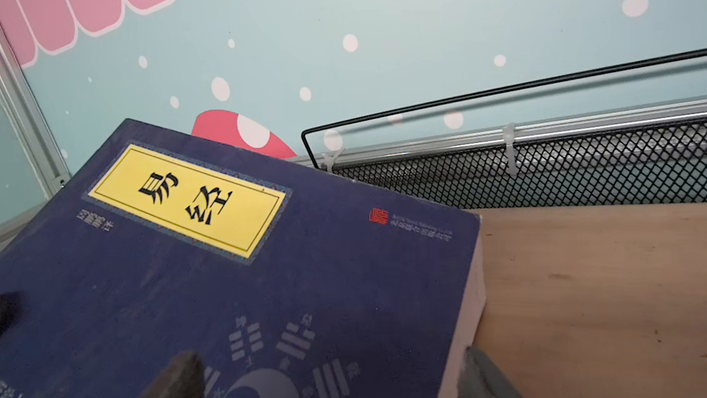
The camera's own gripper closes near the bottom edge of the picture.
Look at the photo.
Would the hand remain short of the yellow label following a 0.05 m forward move along its axis?
yes
Which way is the yellow label from the fingertips, left or right, and how far?
left by 0.045 m
Does reaching the blue book mean moving the hand left or right?
left
How far must the jaws travel forward to reach the level of the blue book?
0.068 m
